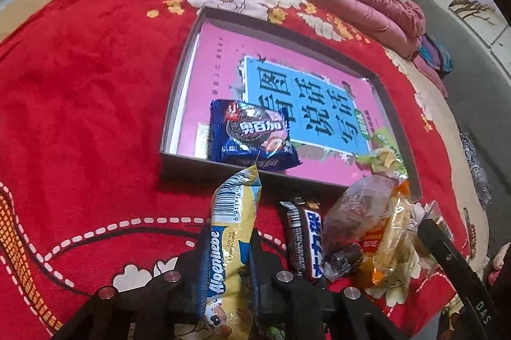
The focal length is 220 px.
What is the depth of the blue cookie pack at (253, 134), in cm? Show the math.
Actual size ~ 6.2 cm
Endpoints: (210, 128), (290, 141)
Size in the image = sqrt((290 - 210)**2 + (141 - 128)**2) = 81 px
Depth = focal length * actual size / size in the image = 220 * 6.2 / 81 = 16.8 cm
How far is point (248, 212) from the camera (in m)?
0.110
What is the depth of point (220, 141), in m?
0.151
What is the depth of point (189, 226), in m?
0.143
